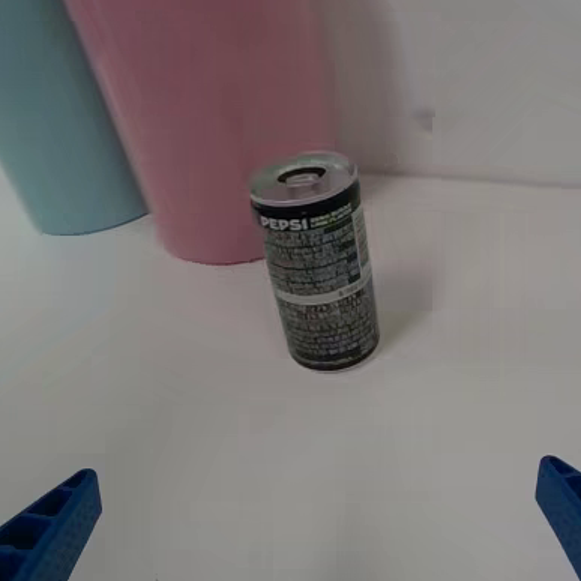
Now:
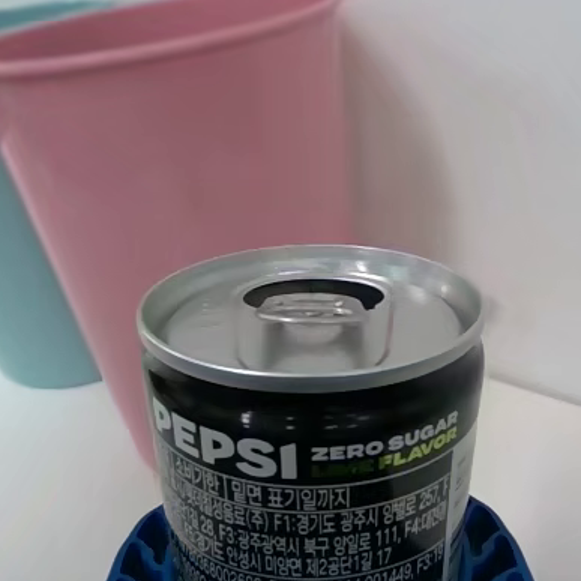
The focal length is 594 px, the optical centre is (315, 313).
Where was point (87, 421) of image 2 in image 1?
[126, 247]
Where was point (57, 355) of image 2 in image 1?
[94, 203]
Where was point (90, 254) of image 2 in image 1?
[143, 64]
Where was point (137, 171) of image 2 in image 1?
out of view
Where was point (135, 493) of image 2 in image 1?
[178, 276]
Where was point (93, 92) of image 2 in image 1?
out of view
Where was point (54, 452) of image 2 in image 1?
[106, 267]
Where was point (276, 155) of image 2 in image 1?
out of view
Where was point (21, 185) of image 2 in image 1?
[88, 18]
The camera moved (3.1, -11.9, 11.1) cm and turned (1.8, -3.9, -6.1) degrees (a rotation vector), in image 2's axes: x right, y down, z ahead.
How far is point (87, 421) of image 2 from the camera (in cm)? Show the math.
Same point in image 1: (126, 247)
Lens distortion: small
With the camera's turn undone = (126, 247) rotated by (-1.8, 3.9, 6.1) degrees = (177, 250)
Disparity in y = 250 - 421 = -171 px
Pixels from centre = 250 - 313 = -63 px
Depth = (focal length · move down - pixels from centre · move ahead) / disparity = (594 · (-11.9) - (-63) · 11.1) / (-171) = (-7068.6 - (-699.3)) / (-171) = -6369.3 / (-171) = 37.2 cm
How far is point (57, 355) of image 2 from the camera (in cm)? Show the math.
Same point in image 1: (94, 203)
Lens distortion: small
With the camera's turn undone = (94, 203) rotated by (-1.8, 3.9, 6.1) degrees = (151, 204)
Disparity in y = 204 - 355 = -151 px
Pixels from centre = 204 - 313 = -109 px
Depth = (focal length · move down - pixels from centre · move ahead) / disparity = (594 · (-11.9) - (-109) · 11.1) / (-151) = (-7068.6 - (-1209.9)) / (-151) = -5858.7 / (-151) = 38.8 cm
